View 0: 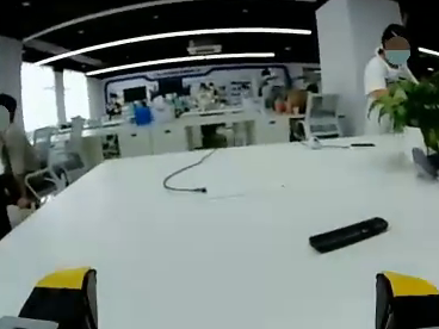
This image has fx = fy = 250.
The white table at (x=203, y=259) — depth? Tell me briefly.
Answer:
Roughly 0.371 m.
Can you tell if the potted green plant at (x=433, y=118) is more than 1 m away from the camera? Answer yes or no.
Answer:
no
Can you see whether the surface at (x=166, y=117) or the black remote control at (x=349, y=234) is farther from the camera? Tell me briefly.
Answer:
Looks like the surface at (x=166, y=117).
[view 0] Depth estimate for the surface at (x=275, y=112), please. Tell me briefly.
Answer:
Looks like 3.000 m.
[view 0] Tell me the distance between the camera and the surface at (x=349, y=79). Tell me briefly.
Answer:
Maybe 2.740 m.
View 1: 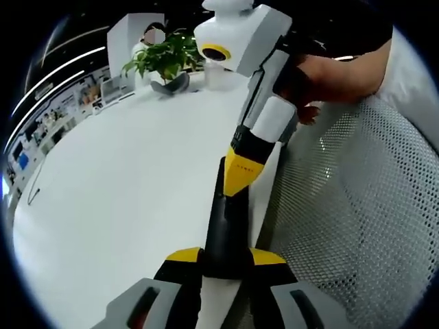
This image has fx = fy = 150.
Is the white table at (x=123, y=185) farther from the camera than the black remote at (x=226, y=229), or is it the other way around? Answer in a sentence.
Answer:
That's the white table.
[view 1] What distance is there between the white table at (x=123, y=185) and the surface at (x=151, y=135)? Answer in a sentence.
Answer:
My estimate is 0.142 m.
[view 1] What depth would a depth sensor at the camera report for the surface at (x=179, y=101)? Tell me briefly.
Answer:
About 0.439 m.
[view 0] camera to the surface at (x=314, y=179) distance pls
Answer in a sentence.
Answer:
It's about 0.662 m away.
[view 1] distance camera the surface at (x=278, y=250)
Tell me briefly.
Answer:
Estimated at 0.128 m.
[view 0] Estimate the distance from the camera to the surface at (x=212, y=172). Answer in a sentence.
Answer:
It's 0.832 m away.
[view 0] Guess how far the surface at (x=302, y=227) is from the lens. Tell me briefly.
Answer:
Approximately 0.429 m.
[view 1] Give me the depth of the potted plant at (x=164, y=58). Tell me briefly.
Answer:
Close to 0.424 m.
